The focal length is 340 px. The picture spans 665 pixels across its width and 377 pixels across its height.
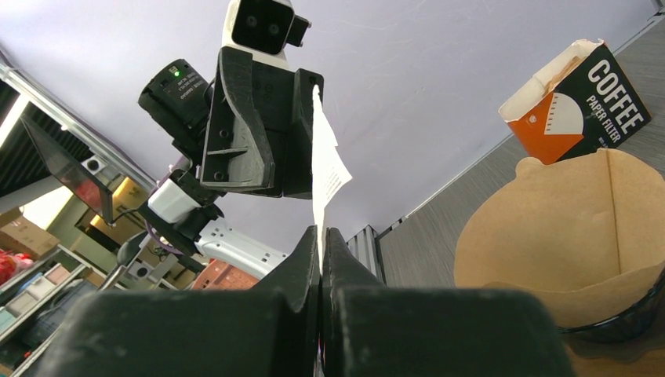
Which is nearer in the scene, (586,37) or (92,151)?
(586,37)

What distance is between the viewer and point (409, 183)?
0.806 metres

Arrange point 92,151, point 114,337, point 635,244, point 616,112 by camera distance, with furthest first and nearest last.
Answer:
point 92,151
point 616,112
point 635,244
point 114,337

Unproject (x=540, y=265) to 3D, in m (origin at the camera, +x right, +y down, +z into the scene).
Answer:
(0.134, 0.046, 0.212)

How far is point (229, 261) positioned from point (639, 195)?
1.718 ft

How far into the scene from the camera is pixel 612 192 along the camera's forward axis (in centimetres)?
18.0

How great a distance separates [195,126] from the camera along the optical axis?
310 millimetres

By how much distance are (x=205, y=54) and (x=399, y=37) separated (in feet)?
1.294

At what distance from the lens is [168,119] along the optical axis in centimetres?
31.3

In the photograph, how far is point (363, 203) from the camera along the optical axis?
2.738 ft

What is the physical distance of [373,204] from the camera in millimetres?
833

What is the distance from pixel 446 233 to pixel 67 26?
0.842 m

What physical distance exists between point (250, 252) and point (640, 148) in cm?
55.6

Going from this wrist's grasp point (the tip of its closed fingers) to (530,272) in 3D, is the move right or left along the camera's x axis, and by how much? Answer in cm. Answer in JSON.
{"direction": "right", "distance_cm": 13.0}

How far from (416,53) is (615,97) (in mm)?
359

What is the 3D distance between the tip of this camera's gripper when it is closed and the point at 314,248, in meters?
0.036

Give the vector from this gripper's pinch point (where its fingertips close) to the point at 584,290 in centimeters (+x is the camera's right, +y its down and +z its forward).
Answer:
(10.7, 2.1, -1.4)

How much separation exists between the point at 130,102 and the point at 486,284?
2.601 feet

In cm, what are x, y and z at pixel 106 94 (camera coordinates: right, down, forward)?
(-48.3, -21.3, 73.0)

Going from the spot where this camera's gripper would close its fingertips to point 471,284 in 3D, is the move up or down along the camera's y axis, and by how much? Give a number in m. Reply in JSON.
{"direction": "down", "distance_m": 0.034}

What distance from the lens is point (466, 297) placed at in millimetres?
33

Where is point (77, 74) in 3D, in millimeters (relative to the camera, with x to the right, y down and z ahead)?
(-535, -252, 714)

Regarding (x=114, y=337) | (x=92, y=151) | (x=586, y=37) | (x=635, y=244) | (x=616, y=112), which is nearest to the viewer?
(x=114, y=337)

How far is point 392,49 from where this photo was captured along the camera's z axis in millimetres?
685

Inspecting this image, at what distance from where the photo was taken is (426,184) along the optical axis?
0.805 m

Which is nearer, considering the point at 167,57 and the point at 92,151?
the point at 167,57
